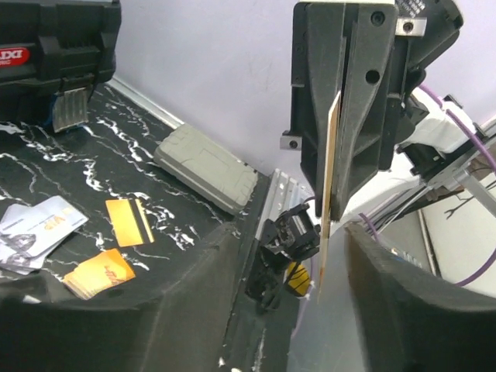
The forward distance from the fingertips along the approach axis to the silver VIP card at (36, 230) is 15 cm.
Relative to the gripper, the silver VIP card at (36, 230) is on the left.
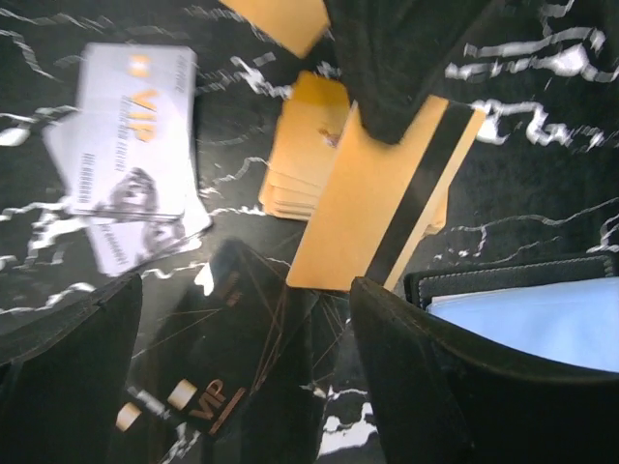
The forward distance from the fingertips along the approach axis to the card holder at (484, 277) is 4 cm.
Relative to the gripper, the silver VIP card at (135, 86) is on the left.
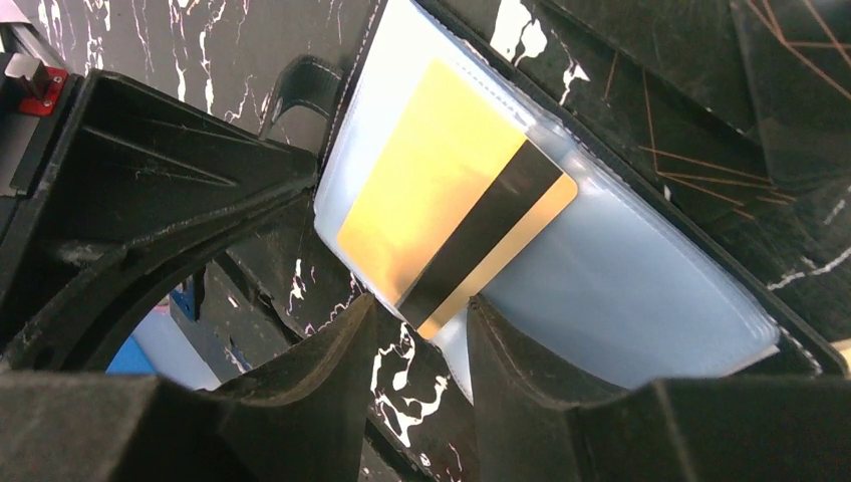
Relative to the gripper, the gold credit card at (465, 191) is on the right.
